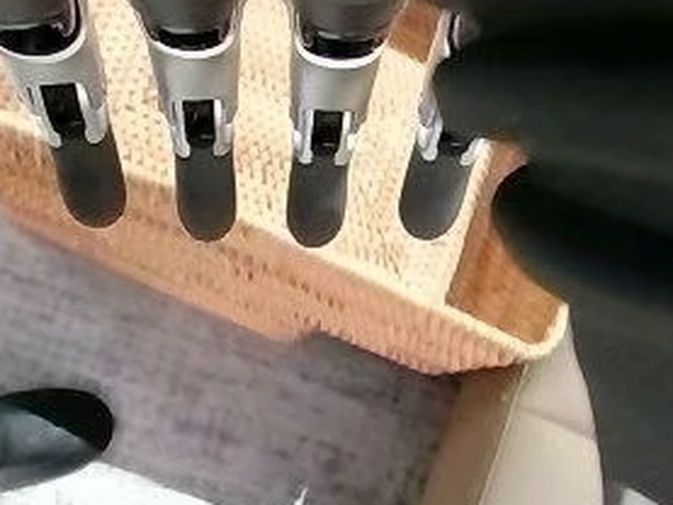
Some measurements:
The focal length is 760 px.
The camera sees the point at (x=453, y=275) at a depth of 54.7 cm.
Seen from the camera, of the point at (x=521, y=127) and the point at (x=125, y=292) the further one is the point at (x=125, y=292).
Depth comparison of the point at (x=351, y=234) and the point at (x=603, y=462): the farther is the point at (x=351, y=234).
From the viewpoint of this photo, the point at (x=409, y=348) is 50.0 cm away.
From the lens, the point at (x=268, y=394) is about 60.3 cm away.
